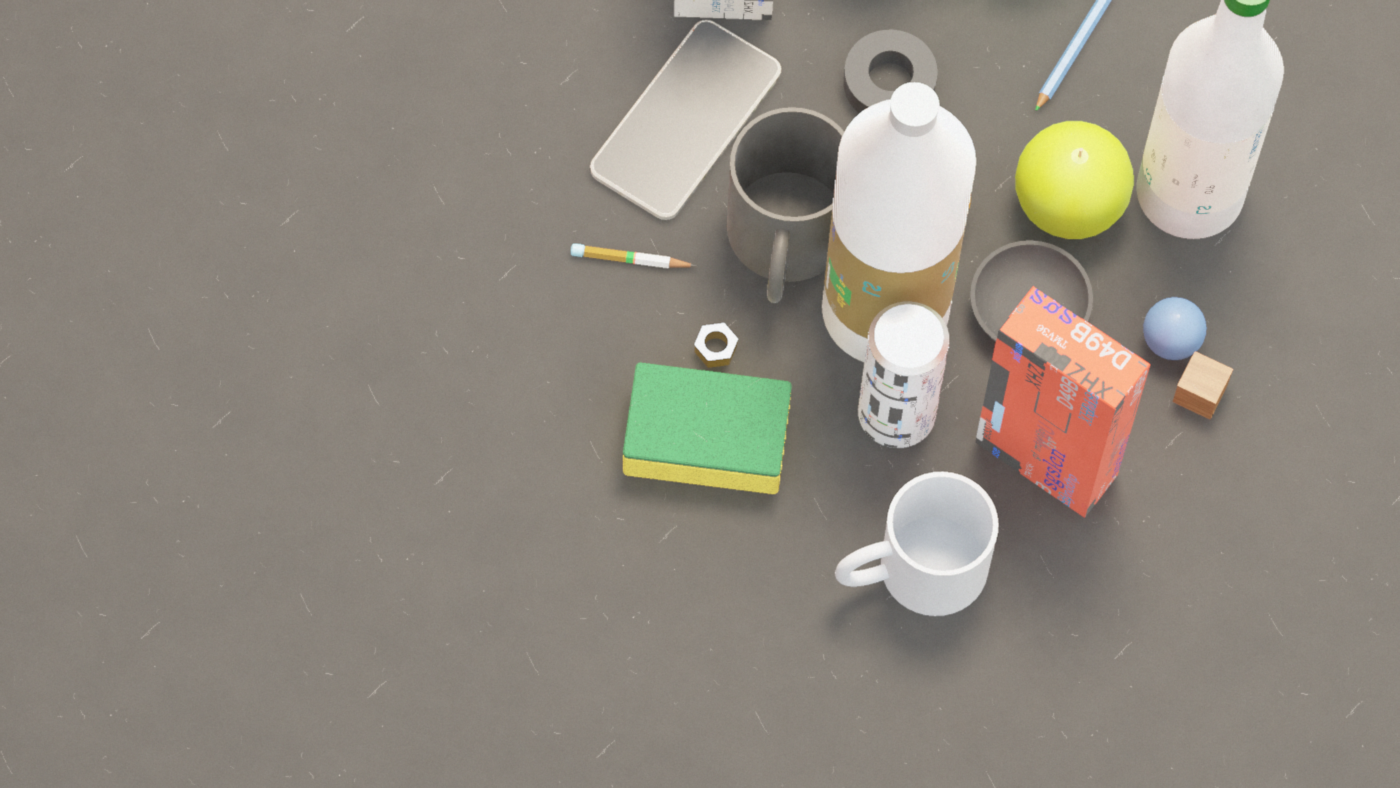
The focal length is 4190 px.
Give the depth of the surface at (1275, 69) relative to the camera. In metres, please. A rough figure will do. 2.7 m
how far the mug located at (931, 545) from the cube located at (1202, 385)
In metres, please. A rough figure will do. 0.2 m
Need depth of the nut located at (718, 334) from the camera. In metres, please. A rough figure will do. 2.9 m
